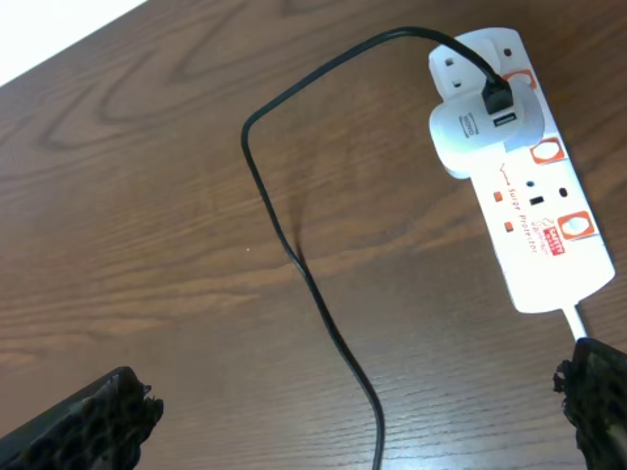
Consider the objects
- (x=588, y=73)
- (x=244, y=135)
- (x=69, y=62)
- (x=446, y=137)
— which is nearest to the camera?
(x=446, y=137)

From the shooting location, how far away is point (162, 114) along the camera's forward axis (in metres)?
0.443

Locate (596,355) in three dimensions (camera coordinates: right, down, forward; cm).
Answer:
(5.5, 2.4, 7.9)

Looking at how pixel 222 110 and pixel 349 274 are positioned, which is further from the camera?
pixel 222 110

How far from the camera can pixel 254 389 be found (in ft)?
1.206

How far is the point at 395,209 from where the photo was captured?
1.101 ft

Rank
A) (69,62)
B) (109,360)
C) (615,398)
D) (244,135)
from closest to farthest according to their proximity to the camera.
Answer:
(615,398), (244,135), (109,360), (69,62)

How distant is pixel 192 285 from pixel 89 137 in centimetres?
21.8

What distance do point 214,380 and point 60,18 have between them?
41.9 cm

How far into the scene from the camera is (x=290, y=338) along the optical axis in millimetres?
359

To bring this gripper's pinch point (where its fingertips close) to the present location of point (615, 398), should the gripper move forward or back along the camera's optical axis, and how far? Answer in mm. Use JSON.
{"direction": "back", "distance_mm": 23}

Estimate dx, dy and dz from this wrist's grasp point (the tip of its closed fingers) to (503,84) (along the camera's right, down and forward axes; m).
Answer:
(0.101, -0.119, 0.136)

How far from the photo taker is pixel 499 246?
282mm

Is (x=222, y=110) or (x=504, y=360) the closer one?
(x=504, y=360)

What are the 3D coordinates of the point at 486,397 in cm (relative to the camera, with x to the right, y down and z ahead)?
(12.3, 11.6, 29.4)

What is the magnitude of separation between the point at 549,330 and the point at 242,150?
11.61 inches

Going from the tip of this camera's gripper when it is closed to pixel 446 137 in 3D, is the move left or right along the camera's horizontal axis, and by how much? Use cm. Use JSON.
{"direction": "right", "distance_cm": 8.0}

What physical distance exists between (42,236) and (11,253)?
0.171 feet

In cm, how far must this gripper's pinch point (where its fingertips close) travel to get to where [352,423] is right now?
26.2

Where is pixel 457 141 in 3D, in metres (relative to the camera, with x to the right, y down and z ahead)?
(0.093, -0.060, 0.266)

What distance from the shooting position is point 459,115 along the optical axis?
26.8 centimetres

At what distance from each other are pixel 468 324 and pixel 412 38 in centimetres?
23.5

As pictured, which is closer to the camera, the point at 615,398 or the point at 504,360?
the point at 615,398

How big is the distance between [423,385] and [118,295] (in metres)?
0.310

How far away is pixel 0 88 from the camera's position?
21.61 inches

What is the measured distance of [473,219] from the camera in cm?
31.0

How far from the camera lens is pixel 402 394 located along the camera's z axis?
0.317 m
